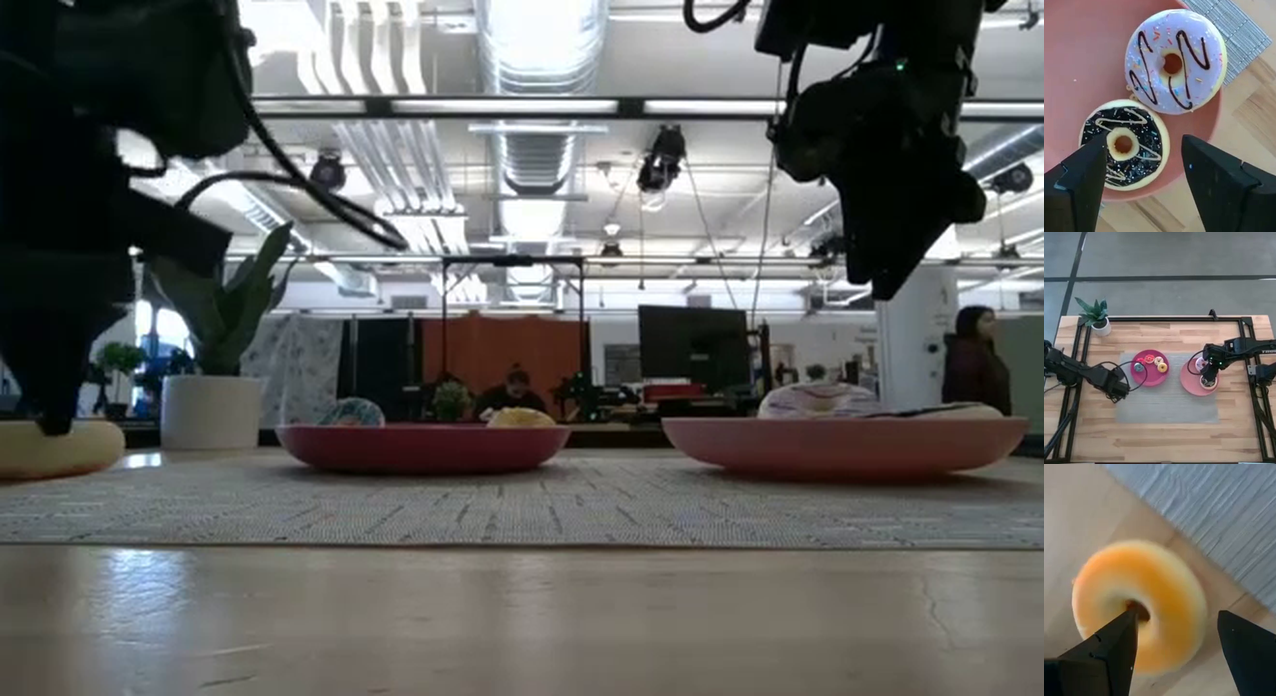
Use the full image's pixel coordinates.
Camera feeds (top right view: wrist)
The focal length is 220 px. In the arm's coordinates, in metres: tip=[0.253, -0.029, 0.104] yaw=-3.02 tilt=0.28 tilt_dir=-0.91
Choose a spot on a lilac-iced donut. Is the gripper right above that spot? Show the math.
Lilac-iced donut: at (1175, 59)
Spot straight below the gripper: (1153, 123)
Offset right in the picture ≈ 0.015 m
Offset up in the picture ≈ 0.049 m
Picture right, in the arm's axes = (cos(yaw), sin(yaw)) = (cos(-3.02), sin(-3.02)) = (-0.993, -0.121)
Picture up, in the arm's axes = (-sin(yaw), cos(yaw)) = (0.121, -0.993)
Move = offset right · picture right + offset up · picture up = 0.015 · (-0.993, -0.121) + 0.049 · (0.121, -0.993) = (-0.009, -0.050) m
Target = tip + move = (0.253, -0.029) + (-0.009, -0.050) = (0.244, -0.079) m
Length of the move = √((-0.009)² + (-0.050)²) = 0.051 m
Lined up (within 0.02 m)? 0.051 ≥ 0.02, so no
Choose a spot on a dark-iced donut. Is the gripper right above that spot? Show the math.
Dark-iced donut: at (1124, 151)
Spot straight below the gripper: (1153, 123)
Offset right in the picture ≈ -0.023 m
Offset up in the picture ≈ -0.023 m
Picture right, in the arm's axes = (cos(yaw), sin(yaw)) = (cos(-3.02), sin(-3.02)) = (-0.993, -0.121)
Picture up, in the arm's axes = (-sin(yaw), cos(yaw)) = (0.121, -0.993)
Move = offset right · picture right + offset up · picture up = -0.023 · (-0.993, -0.121) + (-0.023) · (0.121, -0.993) = (0.020, 0.026) m
Target = tip + move = (0.253, -0.029) + (0.020, 0.026) = (0.273, -0.003) m
Length of the move = √(0.020² + 0.026²) = 0.033 m
Lined up (within 0.02 m)? 0.033 ≥ 0.02, so no
